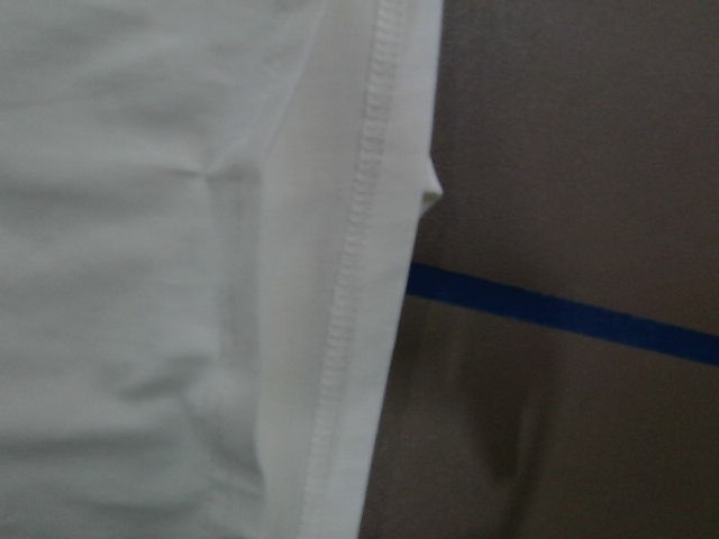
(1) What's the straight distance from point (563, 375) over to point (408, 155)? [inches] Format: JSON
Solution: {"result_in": 3.4}
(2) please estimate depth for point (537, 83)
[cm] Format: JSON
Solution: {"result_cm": 15.4}
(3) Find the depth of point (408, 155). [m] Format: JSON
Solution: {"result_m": 0.143}
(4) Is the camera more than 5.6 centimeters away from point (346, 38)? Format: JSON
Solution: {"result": true}
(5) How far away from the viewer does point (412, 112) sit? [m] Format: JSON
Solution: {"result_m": 0.142}
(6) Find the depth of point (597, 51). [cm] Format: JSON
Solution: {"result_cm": 15.5}
